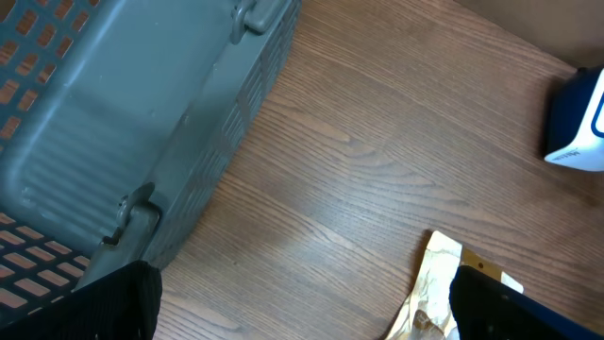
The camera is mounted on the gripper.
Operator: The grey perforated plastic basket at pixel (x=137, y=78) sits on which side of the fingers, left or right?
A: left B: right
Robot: A
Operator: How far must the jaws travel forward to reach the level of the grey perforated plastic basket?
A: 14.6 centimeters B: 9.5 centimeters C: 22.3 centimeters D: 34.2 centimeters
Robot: D
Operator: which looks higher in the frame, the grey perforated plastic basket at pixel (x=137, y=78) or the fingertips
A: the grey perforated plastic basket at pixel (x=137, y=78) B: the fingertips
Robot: A
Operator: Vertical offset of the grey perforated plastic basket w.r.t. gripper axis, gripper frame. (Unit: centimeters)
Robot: Up 0.5 centimeters
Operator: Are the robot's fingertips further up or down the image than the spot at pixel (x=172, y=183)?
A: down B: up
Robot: A
